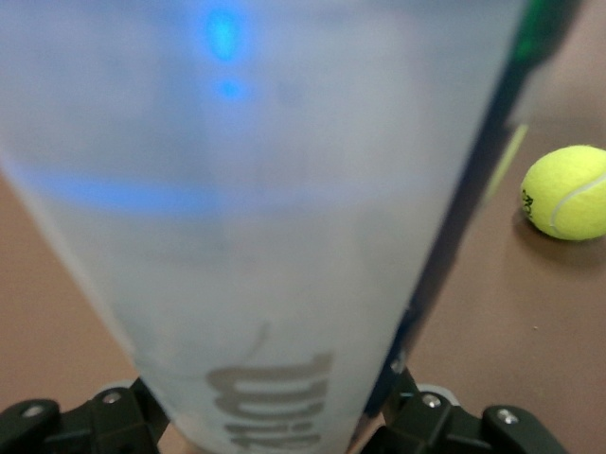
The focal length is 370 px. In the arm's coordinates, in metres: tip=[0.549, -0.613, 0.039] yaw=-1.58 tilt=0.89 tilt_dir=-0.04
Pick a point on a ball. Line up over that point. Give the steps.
Ball: pixel (562, 189)
Where the gripper would land: (282, 369)
Offset right in the picture ≈ 0.187 m
Offset up in the picture ≈ 0.122 m
Picture right, in the arm's axes = (cos(yaw), sin(yaw)) = (cos(-1.58), sin(-1.58)) = (-0.009, -1.000)
Picture up, in the arm's axes = (-sin(yaw), cos(yaw)) = (1.000, -0.009)
Move = offset right × picture right + offset up × picture up = 0.187 × (-0.009, -1.000) + 0.122 × (1.000, -0.009) = (0.120, -0.188) m
Target = tip + move = (0.549, -0.613) + (0.120, -0.188) = (0.669, -0.801) m
Length of the move = √(0.120² + (-0.188)²) = 0.223 m
Lined up before moving (within 0.02 m)? 0.223 ≥ 0.02, so no
